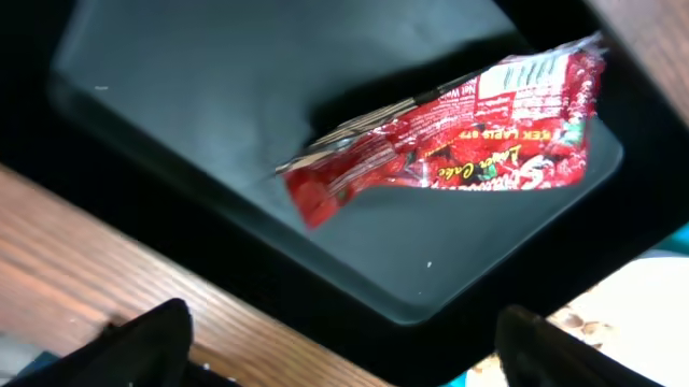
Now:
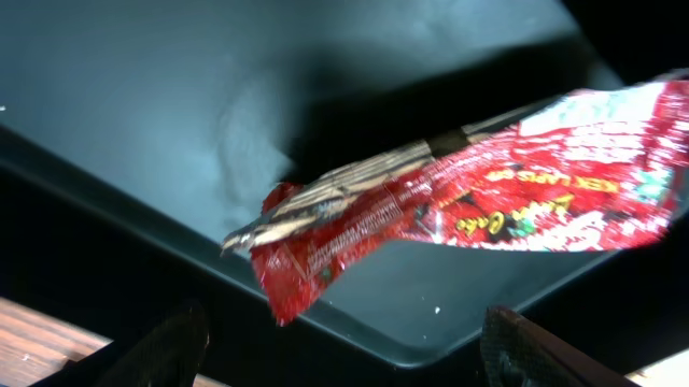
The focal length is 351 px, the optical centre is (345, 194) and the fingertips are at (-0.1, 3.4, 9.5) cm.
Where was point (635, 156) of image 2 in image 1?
[559, 111]
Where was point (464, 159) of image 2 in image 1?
[441, 117]
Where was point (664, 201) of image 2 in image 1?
[582, 143]
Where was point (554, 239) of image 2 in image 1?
[511, 180]
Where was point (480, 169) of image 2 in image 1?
[454, 128]
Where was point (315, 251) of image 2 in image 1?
[334, 178]
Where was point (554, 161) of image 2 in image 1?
[506, 120]
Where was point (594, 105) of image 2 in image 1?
[526, 72]
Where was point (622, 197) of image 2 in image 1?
[555, 143]
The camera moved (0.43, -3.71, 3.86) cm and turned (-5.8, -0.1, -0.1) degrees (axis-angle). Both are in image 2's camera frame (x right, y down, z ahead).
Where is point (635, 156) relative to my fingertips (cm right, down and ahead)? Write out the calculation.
Match in image 1: (559, 111)
Lens distortion: small
Without the rotation = (559, 111) rotated by (5.8, 0.1, 0.1) degrees = (566, 73)
Parallax in y = 73 - 156 = -83 px
Pixels from centre = 73 - 194 = -121 px
Depth = (focal length · move down - pixels from centre · move ahead) / parallax = (351 · (-3.71) - (-121) · 3.86) / (-83) = (-1302.21 - (-467.06)) / (-83) = -835.15 / (-83) = 10.1 cm
Right of the camera = (x - centre x) · depth / focal length = (635 - 345) · 10.1 / 351 = 8.3 cm
Down from the camera = (y - centre y) · depth / focal length = (156 - 194) · 10.1 / 351 = -1.1 cm
Offset = (right, down, depth) - fingertips = (8.3, -1.1, 10.1) - (-0.1, 3.4, 9.5) = (8.4, -4.5, 0.6) cm
Would closing now pinch that exact spot? no
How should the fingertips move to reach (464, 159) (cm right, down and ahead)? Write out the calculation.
Match in image 1: (441, 117)
Lens distortion: small
Without the rotation = (441, 117) rotated by (5.8, 0.1, 0.1) degrees = (445, 79)
Parallax in y = 79 - 159 = -80 px
Pixels from centre = 79 - 194 = -115 px
Depth = (focal length · move down - pixels from centre · move ahead) / parallax = (351 · (-3.71) - (-115) · 3.86) / (-80) = (-1302.21 - (-443.9)) / (-80) = -858.31 / (-80) = 10.7 cm
Right of the camera = (x - centre x) · depth / focal length = (464 - 345) · 10.7 / 351 = 3.6 cm
Down from the camera = (y - centre y) · depth / focal length = (159 - 194) · 10.7 / 351 = -1.1 cm
Offset = (right, down, depth) - fingertips = (3.6, -1.1, 10.7) - (-0.1, 3.4, 9.5) = (3.7, -4.5, 1.2) cm
Would closing now pinch that exact spot? no
